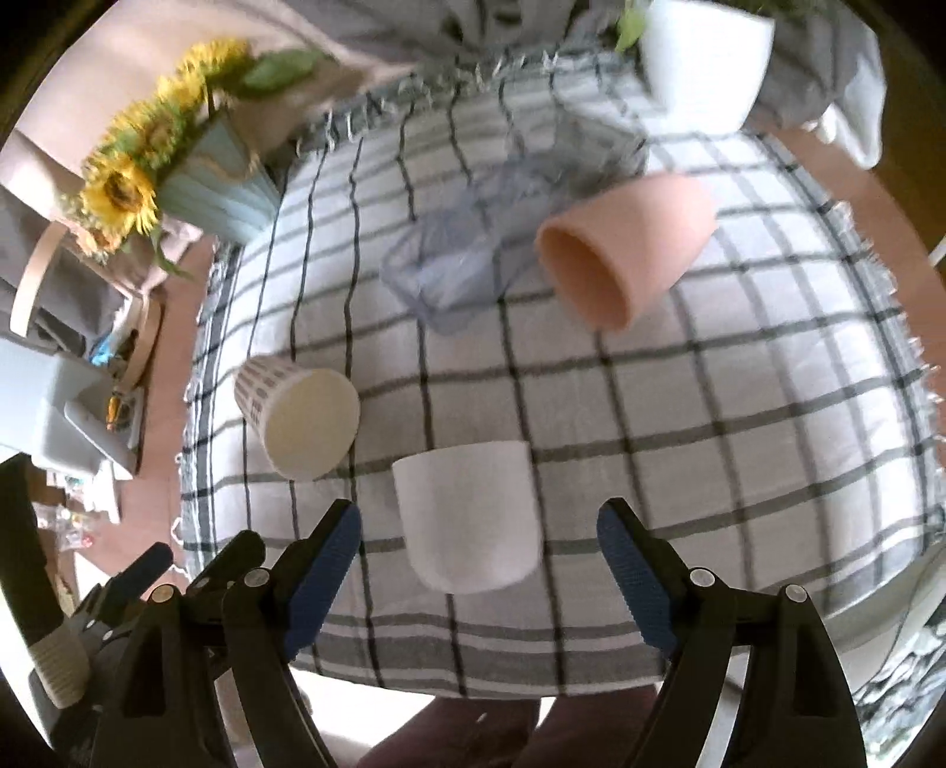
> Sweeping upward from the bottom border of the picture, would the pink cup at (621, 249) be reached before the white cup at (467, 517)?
No.
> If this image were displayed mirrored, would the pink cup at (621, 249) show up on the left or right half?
Left.
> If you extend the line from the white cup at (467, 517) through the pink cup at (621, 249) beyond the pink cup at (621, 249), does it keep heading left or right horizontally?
Right.
